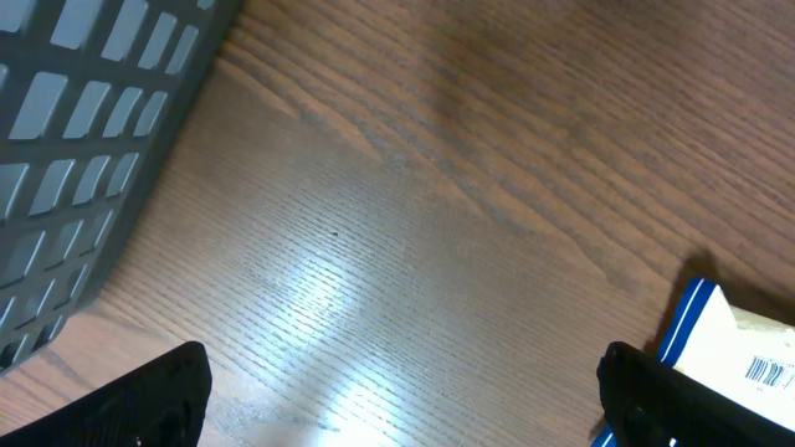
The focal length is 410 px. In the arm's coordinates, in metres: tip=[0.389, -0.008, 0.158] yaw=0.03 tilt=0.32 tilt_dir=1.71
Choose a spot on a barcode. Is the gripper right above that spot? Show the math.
Barcode: at (768, 371)
Where the gripper would land: (408, 241)
Offset right in the picture ≈ 0.235 m
Offset up in the picture ≈ -0.081 m
Picture right, in the arm's axes = (cos(yaw), sin(yaw)) = (cos(0.03), sin(0.03)) = (1.000, 0.030)
Picture up, in the arm's axes = (-sin(yaw), cos(yaw)) = (-0.030, 1.000)
Move = offset right × picture right + offset up × picture up = 0.235 × (1.000, 0.030) + (-0.081) × (-0.030, 1.000) = (0.237, -0.074) m
Goal = tip + move = (0.389, -0.008) + (0.237, -0.074) = (0.626, -0.082) m
Distance to move = √(0.237² + (-0.074)²) = 0.248 m
Lined up (within 0.02 m)? 0.248 ≥ 0.02, so no
